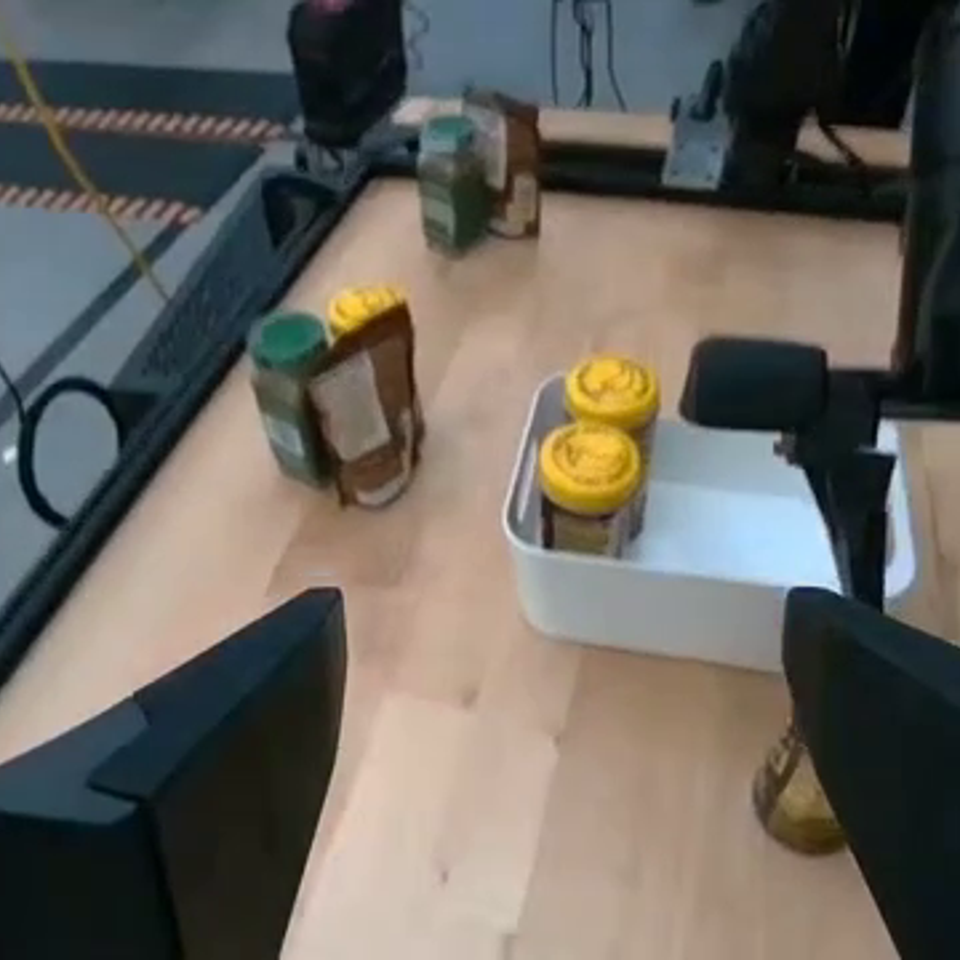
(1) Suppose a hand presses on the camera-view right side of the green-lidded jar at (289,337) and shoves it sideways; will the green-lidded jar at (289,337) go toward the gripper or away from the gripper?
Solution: away from the gripper
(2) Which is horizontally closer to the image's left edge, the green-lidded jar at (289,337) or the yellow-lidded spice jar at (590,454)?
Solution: the green-lidded jar
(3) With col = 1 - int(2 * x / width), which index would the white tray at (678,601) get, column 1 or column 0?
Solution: column 0
